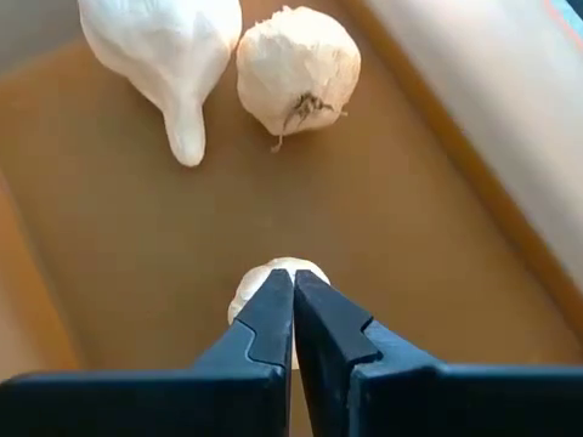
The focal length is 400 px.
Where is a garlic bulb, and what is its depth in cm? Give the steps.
Position in the image: (296, 50)
Endpoints: (244, 107), (350, 37)
Size in pixels = √((350 − 244)² + (107 − 37)²) = 127 px
True size ≈ 4.5 cm
Distance from the camera = focal length × true size / size in pixels = 400 × 4.5 / 127 = 14.2 cm
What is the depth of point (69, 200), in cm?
15.8
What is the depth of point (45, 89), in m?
0.169
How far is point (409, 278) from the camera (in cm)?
15.5
